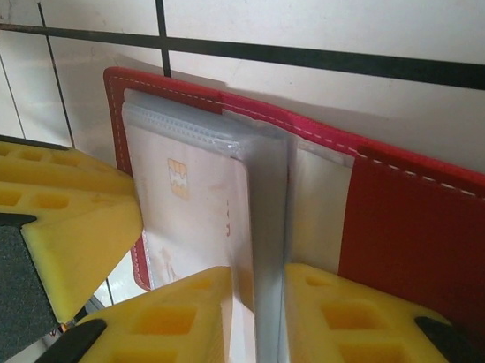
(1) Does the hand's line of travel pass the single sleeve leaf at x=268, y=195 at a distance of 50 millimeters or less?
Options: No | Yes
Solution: Yes
